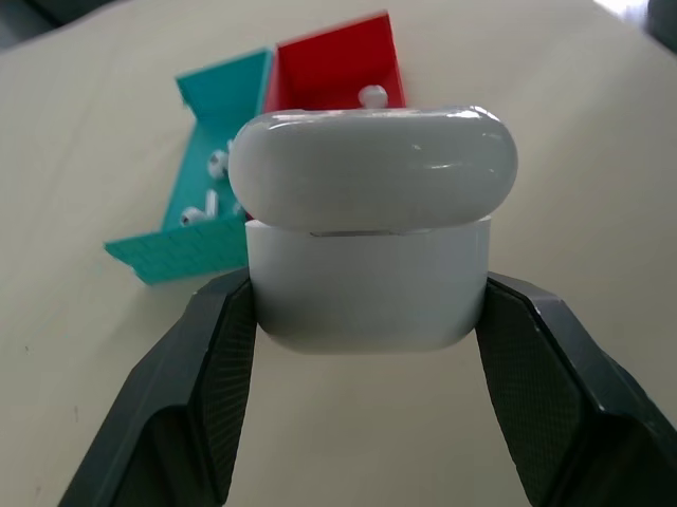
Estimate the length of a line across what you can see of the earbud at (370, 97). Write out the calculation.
True size ≈ 1.9 cm
Edge pixels: (359, 97), (387, 97)
Size in pixels = 387 − 359 = 28 px
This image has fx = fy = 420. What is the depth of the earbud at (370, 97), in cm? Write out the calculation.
Distance = focal length × true size / size in pixels = 420 × 1.9 / 28 = 28.5 cm
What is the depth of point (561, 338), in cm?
6.6
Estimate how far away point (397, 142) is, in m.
0.07
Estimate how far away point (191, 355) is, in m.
0.06
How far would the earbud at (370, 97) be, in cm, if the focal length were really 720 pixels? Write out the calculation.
Distance = focal length × true size / size in pixels = 720 × 1.9 / 28 = 48.9 cm
